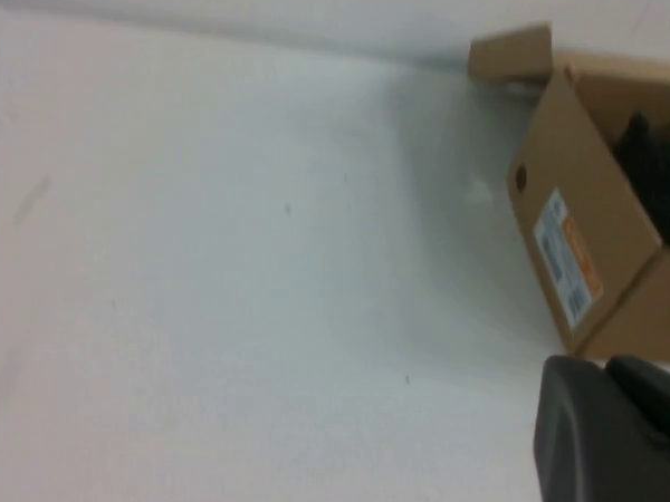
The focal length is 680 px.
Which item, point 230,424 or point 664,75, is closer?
point 230,424

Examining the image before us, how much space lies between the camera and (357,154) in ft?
2.15

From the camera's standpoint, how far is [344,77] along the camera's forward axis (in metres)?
0.75

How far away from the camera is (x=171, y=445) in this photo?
0.41 m

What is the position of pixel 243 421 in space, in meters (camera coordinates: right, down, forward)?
(-0.057, 0.108, 0.426)

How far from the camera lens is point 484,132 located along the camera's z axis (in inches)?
28.27

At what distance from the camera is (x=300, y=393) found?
447 mm

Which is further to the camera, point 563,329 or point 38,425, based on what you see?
point 563,329

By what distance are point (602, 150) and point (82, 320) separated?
1.232 ft

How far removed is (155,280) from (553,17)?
1.681 feet

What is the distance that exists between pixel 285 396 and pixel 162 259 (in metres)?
0.15

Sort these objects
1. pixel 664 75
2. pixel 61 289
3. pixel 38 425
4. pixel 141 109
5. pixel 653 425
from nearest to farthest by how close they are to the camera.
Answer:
pixel 653 425, pixel 38 425, pixel 61 289, pixel 664 75, pixel 141 109

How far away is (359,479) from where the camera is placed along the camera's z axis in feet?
1.34

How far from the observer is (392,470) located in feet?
1.37

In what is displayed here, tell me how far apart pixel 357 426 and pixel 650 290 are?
206 millimetres

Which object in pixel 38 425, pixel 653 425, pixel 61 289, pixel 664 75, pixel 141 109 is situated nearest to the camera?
pixel 653 425

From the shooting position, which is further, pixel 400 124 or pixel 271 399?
pixel 400 124

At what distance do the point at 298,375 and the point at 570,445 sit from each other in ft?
1.21

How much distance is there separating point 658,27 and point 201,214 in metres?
0.54

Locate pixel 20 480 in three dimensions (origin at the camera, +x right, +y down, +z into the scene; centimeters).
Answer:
(-17.4, 12.8, 37.7)

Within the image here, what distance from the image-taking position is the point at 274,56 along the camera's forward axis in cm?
75.8

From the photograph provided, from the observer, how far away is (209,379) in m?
0.44

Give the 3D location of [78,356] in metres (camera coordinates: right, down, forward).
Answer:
(-0.166, 0.069, 0.442)
